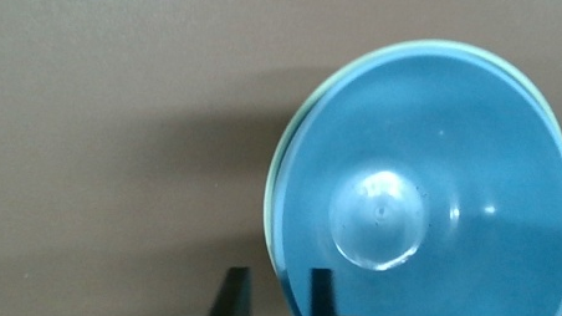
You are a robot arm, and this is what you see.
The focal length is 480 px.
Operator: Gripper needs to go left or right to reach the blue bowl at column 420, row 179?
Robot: I'm going with right.
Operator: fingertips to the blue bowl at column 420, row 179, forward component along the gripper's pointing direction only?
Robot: Close to 5.6 centimeters.
